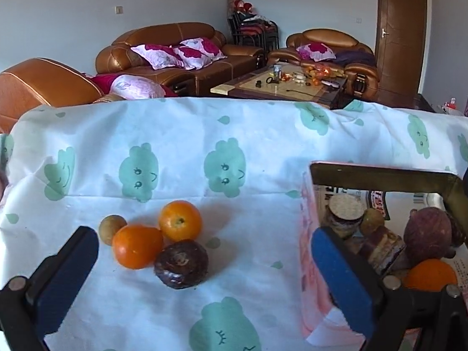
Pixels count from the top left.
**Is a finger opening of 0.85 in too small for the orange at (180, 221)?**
yes

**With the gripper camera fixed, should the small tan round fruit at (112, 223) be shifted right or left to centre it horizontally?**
right

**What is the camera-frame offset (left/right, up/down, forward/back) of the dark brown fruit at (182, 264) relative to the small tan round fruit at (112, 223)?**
right 2.4 in / down 0.7 in / back 1.4 in

